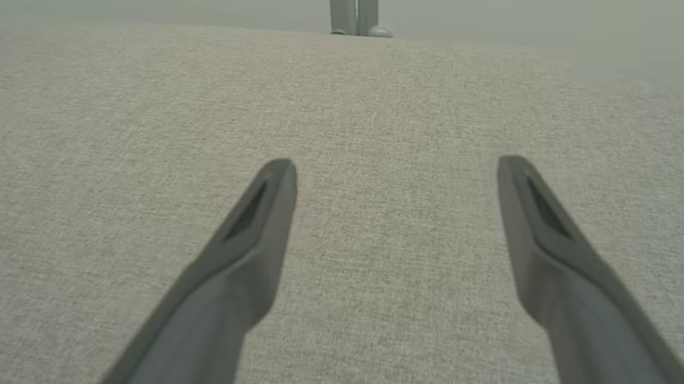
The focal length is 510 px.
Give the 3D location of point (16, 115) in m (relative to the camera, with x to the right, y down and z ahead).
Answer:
(-0.206, -0.049, 0.328)

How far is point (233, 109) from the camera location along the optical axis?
1.052 ft

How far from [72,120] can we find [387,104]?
197mm

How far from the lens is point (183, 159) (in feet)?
0.929

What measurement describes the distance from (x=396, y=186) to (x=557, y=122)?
119 mm

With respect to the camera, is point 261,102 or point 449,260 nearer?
point 449,260

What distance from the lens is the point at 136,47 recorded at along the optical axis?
1.328 ft

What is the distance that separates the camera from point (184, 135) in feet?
0.989

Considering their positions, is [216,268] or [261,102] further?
[261,102]

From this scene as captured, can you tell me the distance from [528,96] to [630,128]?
6.5 cm

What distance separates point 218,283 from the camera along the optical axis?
8.2 centimetres

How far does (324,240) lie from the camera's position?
23.7 cm

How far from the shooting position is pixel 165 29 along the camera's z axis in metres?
0.436

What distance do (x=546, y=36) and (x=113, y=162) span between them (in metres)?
0.565

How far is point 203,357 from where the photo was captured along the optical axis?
7.3 cm

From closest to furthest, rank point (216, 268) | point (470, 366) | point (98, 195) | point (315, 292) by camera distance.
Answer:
1. point (216, 268)
2. point (470, 366)
3. point (315, 292)
4. point (98, 195)

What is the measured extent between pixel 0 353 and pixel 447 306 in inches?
6.83

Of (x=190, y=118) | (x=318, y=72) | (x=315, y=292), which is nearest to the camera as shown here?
(x=315, y=292)

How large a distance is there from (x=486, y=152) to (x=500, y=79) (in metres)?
0.093

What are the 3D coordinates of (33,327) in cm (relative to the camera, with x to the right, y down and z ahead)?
(-12.2, 5.3, 21.4)

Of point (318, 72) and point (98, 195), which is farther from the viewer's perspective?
point (318, 72)

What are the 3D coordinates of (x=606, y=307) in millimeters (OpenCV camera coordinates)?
(38, 17, 72)

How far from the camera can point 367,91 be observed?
332 millimetres
